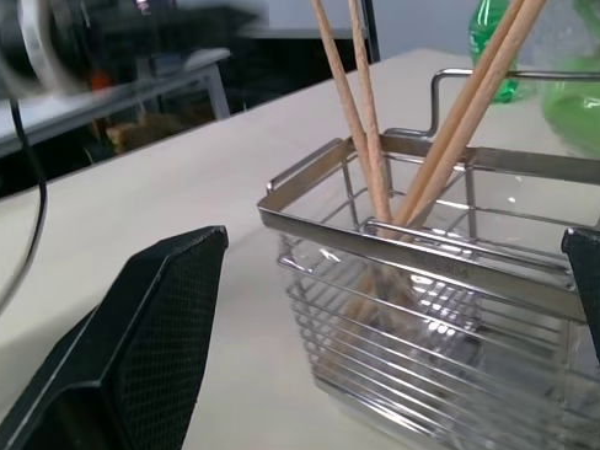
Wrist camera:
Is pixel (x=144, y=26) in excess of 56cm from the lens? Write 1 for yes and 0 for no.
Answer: 0
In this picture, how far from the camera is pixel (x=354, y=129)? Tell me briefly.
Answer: Around 25.6cm.
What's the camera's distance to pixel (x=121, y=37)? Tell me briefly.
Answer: 26.8cm or so.
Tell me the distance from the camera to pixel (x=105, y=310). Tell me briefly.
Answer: Around 6.7cm.
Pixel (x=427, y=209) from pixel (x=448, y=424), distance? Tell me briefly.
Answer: Looks like 10.5cm.
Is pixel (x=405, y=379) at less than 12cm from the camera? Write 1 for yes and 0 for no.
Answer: 0
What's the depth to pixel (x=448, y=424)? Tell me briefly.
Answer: Approximately 23.3cm.
